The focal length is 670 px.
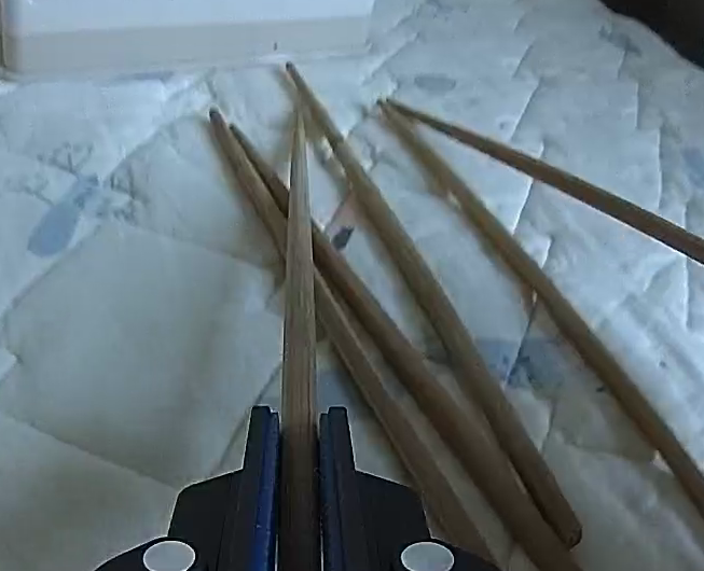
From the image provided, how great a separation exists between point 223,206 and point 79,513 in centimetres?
11.9

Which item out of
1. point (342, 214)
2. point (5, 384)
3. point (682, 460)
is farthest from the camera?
point (342, 214)

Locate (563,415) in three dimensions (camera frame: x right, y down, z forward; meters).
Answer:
(0.062, 0.038, 0.187)

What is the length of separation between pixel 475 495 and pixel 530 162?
16.5 cm

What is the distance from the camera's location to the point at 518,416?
0.602ft

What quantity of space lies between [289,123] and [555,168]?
0.115 meters

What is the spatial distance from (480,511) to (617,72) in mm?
346

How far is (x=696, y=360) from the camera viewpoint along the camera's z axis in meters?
0.213

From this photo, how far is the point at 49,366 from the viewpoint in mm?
160

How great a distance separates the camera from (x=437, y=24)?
0.397 metres

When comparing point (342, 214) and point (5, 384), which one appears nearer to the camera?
point (5, 384)

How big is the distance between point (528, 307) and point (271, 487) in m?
0.138

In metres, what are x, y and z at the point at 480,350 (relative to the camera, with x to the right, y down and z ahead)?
(0.039, 0.020, 0.198)

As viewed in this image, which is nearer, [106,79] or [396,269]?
[396,269]

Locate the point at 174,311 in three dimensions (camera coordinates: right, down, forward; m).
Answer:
(-0.050, 0.008, 0.184)

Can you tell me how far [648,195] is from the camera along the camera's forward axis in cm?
29.1

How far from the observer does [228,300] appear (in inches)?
7.56

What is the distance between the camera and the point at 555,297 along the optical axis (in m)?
0.218

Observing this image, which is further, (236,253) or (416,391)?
(236,253)

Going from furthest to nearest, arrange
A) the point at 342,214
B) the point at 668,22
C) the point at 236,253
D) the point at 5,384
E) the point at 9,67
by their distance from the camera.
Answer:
the point at 668,22 → the point at 9,67 → the point at 342,214 → the point at 236,253 → the point at 5,384

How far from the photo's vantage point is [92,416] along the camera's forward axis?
0.505 feet

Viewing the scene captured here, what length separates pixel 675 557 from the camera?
155mm

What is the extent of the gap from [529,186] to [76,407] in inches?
7.83
